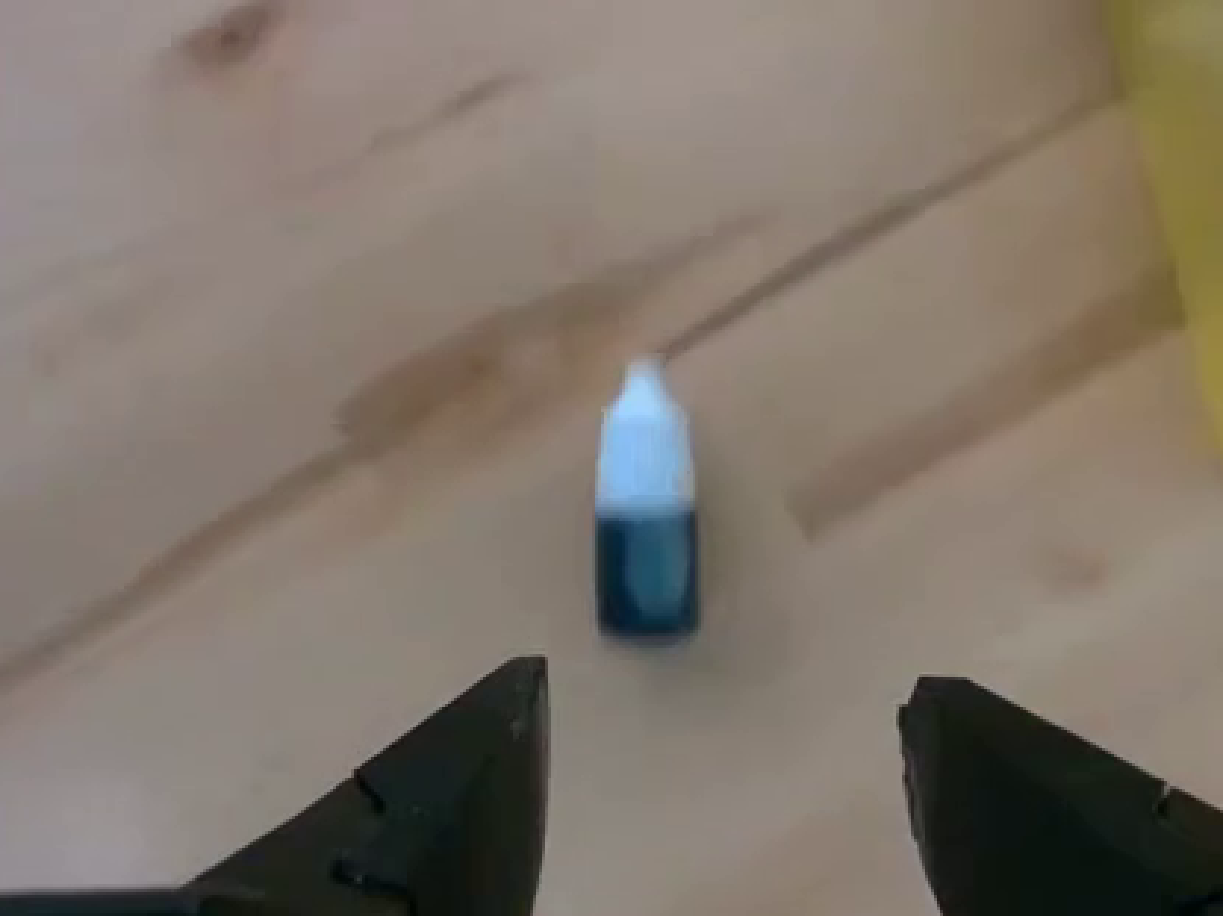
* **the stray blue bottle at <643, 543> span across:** 1.7 cm
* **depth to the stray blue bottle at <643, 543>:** 16.5 cm
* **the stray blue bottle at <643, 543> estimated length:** 4.9 cm
